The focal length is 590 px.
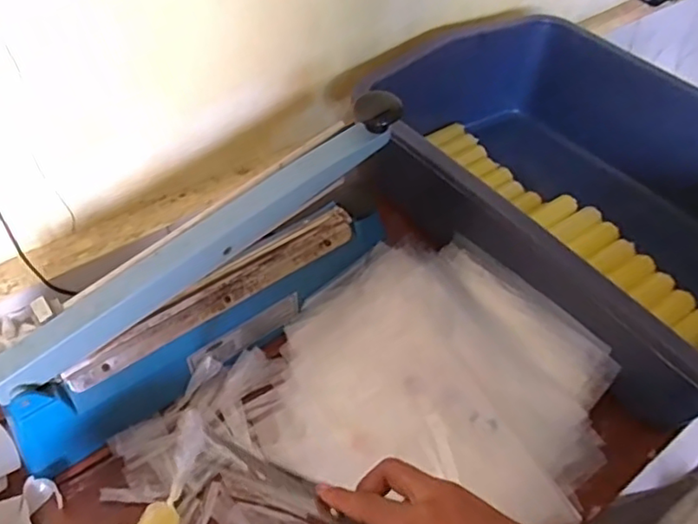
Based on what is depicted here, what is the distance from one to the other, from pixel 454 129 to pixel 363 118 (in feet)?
1.108

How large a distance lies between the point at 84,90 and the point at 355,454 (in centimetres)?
41.5

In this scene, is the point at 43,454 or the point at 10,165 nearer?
the point at 43,454

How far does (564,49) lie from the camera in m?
0.813

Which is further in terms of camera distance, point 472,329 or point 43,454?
point 472,329

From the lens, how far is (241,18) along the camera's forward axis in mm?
594

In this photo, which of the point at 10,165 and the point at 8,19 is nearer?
the point at 8,19

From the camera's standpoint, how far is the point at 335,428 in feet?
1.793

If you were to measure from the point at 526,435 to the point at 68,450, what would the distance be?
0.402 metres

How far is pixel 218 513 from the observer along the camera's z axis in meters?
0.498

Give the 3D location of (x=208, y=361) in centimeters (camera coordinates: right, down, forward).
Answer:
(-13.1, 9.1, 54.8)

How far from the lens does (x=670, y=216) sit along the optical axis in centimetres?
78.3

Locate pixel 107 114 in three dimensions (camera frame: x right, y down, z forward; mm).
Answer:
(-242, -148, 565)

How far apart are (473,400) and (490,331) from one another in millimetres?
75

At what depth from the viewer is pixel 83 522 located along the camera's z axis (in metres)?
0.491

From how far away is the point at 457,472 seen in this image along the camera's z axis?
52.5 centimetres

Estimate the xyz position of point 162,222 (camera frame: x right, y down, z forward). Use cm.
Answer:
(-21.0, -4.5, 64.7)

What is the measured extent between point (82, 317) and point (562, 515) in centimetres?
41.9

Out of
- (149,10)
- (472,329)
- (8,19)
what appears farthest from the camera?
(472,329)

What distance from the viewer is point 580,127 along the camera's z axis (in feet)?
2.747

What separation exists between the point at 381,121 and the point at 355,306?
0.632 ft

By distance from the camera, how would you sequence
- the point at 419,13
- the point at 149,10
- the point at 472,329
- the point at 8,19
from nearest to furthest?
the point at 8,19
the point at 149,10
the point at 472,329
the point at 419,13

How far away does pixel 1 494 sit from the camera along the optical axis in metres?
0.487
